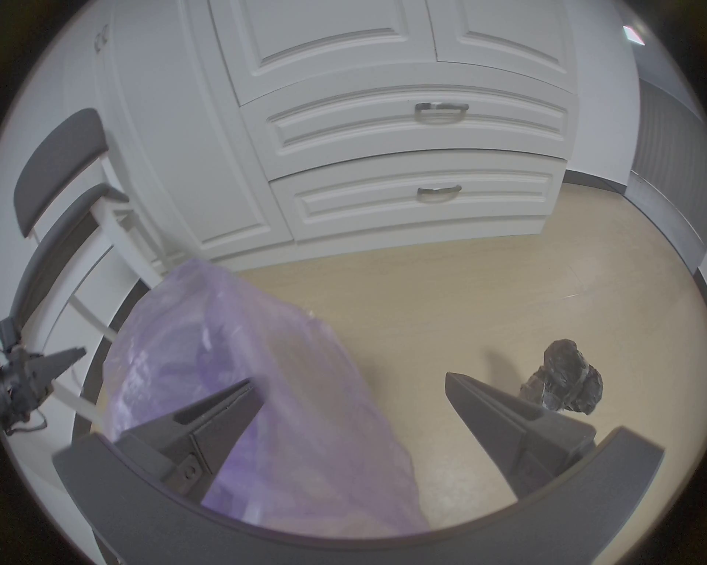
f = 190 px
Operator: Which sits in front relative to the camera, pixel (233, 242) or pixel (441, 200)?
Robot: Pixel (441, 200).
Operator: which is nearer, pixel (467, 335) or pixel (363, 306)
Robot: Pixel (467, 335).
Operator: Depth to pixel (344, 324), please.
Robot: 414 mm.
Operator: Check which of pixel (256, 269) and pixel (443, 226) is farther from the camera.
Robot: Pixel (256, 269).
